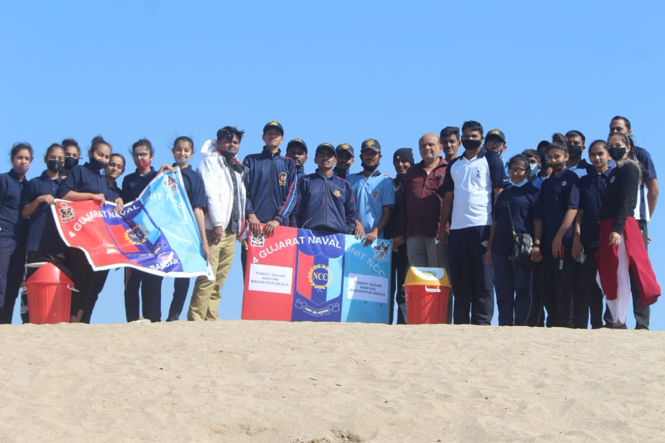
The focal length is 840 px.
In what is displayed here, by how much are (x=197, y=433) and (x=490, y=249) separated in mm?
4637

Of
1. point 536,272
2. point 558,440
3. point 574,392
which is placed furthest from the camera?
point 536,272

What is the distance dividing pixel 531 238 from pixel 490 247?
48cm

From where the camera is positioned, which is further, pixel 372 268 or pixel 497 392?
pixel 372 268

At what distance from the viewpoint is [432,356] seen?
745cm

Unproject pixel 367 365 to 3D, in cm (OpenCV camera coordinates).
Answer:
(30, 123, 716)

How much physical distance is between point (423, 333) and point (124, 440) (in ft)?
12.2

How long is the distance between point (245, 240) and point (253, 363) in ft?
9.91

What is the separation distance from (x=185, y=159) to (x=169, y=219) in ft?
2.51

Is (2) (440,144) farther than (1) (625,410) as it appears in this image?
Yes

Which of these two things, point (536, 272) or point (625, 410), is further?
point (536, 272)

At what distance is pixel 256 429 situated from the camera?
572 centimetres

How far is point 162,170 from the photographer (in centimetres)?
964

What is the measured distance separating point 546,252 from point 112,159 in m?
5.00

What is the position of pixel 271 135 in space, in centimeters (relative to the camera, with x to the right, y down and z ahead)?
(-74, -104, 1015)

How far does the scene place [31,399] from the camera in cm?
625

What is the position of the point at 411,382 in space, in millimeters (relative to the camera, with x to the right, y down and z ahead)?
(629, 1282, 6680)

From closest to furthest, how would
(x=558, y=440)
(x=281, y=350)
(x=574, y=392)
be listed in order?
(x=558, y=440)
(x=574, y=392)
(x=281, y=350)

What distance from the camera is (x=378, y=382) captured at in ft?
22.0

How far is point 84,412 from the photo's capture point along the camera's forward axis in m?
5.98

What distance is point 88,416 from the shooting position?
232 inches

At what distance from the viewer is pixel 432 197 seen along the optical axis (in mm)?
9969

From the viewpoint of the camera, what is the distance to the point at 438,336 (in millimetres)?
8195
